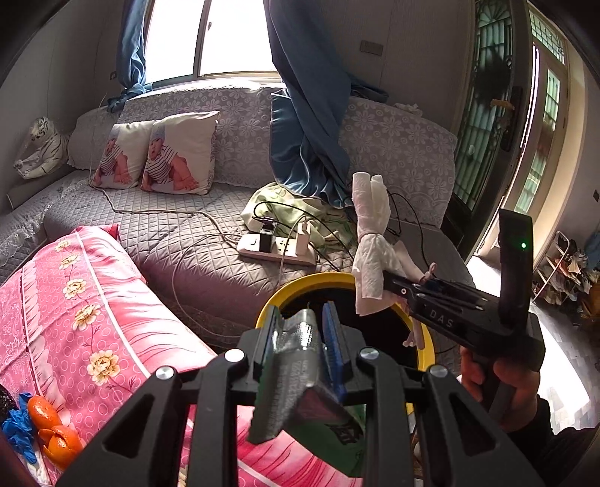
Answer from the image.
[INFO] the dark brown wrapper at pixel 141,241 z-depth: not visible
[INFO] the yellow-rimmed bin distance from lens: 36.7 centimeters
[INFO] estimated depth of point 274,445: 16.8 centimeters
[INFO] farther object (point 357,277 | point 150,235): point 150,235
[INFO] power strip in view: 1
